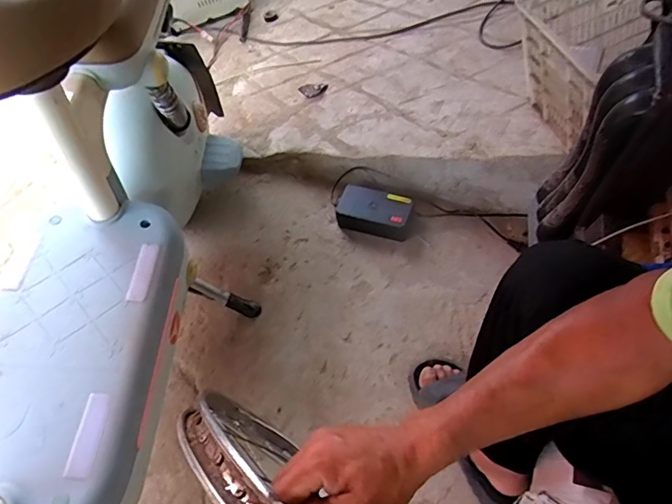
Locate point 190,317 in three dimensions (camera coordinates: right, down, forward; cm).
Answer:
(-30.8, 14.0, 102.7)

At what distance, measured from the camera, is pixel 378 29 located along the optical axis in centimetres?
136.8

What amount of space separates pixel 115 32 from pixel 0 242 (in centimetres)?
79.2

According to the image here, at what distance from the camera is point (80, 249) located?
0.766m

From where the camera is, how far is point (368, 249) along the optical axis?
1.069 m

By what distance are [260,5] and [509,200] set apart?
3.773 ft

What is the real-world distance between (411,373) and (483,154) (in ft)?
1.531

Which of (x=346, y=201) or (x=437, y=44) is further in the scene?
(x=437, y=44)

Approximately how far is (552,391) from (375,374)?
56.8 cm

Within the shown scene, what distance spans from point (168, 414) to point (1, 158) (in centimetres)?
104.6

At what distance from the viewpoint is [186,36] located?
5.028 ft

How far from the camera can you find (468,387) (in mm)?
397

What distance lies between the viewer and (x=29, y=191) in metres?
1.306

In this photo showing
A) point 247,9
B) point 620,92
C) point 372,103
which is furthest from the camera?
point 247,9

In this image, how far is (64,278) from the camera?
2.417 feet

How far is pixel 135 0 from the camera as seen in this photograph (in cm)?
74.4

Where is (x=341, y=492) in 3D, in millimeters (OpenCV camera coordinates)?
(4, 183, 366)

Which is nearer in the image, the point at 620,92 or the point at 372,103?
the point at 620,92

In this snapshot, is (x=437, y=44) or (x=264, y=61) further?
(x=264, y=61)

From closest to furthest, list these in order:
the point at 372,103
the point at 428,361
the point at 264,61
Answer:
the point at 428,361 → the point at 372,103 → the point at 264,61

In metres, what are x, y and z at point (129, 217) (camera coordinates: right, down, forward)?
(-0.341, -0.057, 0.803)

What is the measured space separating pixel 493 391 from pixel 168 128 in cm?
76.7

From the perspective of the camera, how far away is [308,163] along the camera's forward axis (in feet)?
3.819
